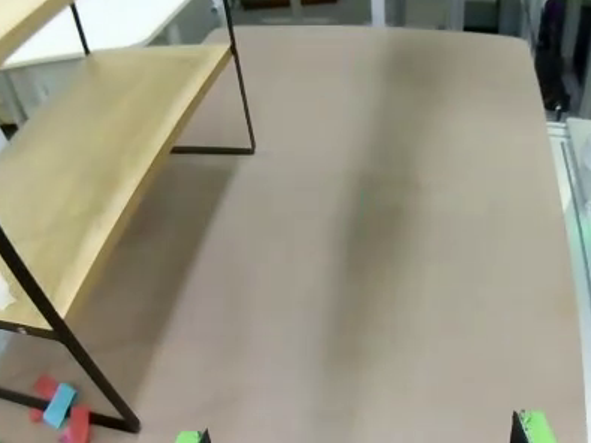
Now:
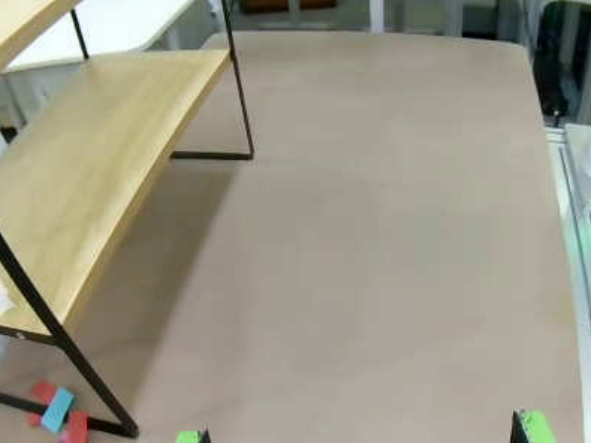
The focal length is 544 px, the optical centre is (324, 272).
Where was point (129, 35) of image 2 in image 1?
[129, 29]
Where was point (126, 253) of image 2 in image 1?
[127, 248]
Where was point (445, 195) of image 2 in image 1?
[446, 189]
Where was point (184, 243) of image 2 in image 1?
[186, 238]
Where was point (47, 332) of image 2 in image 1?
[48, 327]
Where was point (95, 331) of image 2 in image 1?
[95, 328]
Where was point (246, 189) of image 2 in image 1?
[247, 184]
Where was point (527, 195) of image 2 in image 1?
[529, 189]
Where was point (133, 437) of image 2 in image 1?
[135, 432]
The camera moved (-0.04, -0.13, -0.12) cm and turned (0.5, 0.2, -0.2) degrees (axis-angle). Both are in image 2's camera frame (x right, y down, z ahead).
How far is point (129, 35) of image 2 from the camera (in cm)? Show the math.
Same point in image 1: (129, 29)
Lens distortion: too large to triangulate
Depth by eye ~ 104.8 cm
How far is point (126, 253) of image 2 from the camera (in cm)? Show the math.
Same point in image 1: (127, 248)
Lens distortion: too large to triangulate
Depth by eye ~ 61.1 cm
